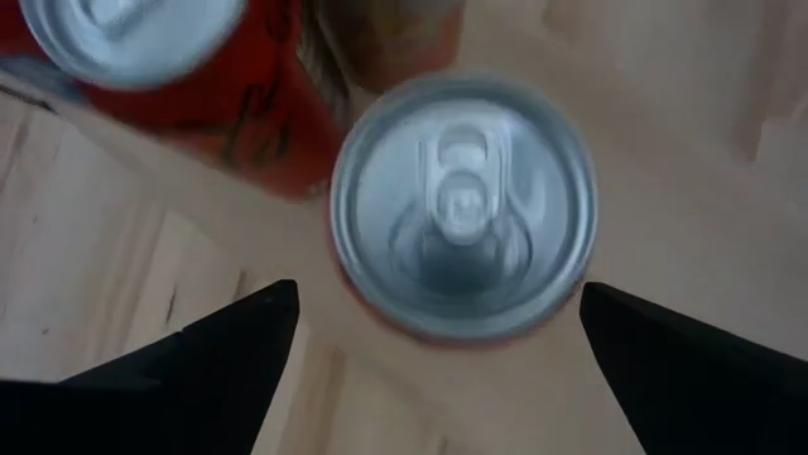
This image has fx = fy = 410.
Please say distance from gripper finger tip until the can at [463, 191]. Tell me briefly.
=> It measures 3.4 centimetres.
